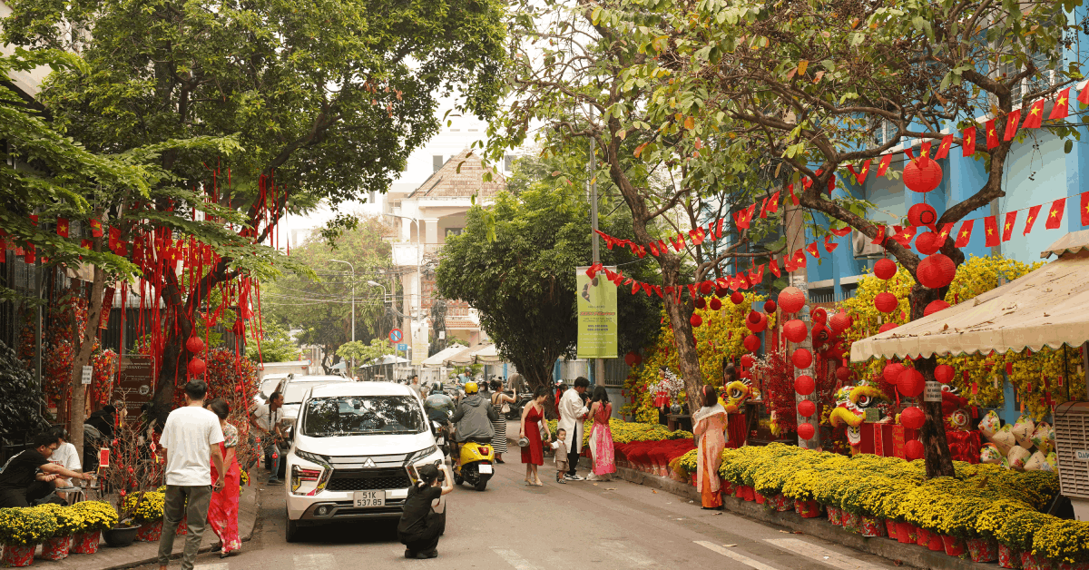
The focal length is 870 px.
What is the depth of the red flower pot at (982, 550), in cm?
775.4
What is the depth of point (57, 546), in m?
8.867
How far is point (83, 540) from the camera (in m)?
9.219
